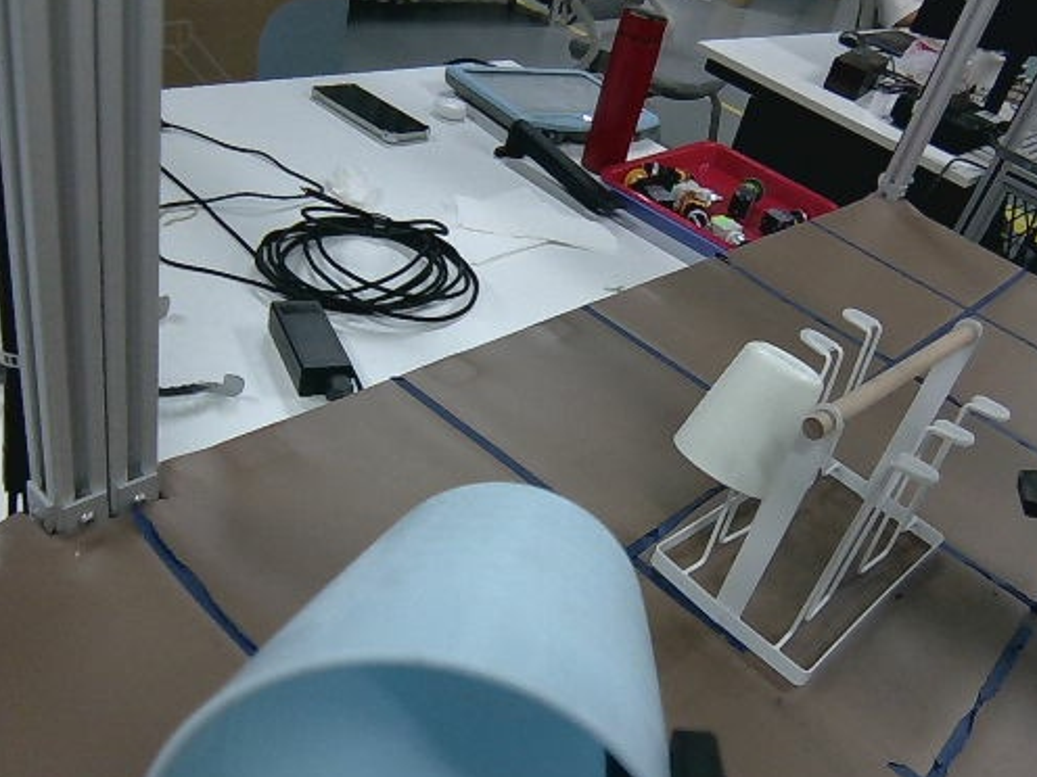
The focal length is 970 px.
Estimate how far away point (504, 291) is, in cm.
106.9
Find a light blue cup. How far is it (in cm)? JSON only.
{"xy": [423, 725], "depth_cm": 18.2}
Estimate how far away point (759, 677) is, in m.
0.620
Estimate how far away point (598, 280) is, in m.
1.151
